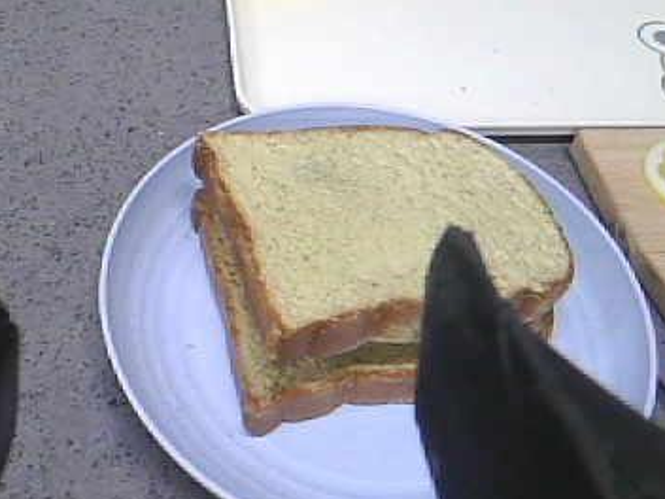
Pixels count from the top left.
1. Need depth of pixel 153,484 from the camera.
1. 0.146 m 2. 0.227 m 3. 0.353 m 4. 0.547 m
3. 0.353 m
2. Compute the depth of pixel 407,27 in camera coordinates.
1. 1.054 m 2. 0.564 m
2. 0.564 m
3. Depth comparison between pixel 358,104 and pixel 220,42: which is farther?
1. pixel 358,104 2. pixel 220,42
2. pixel 220,42
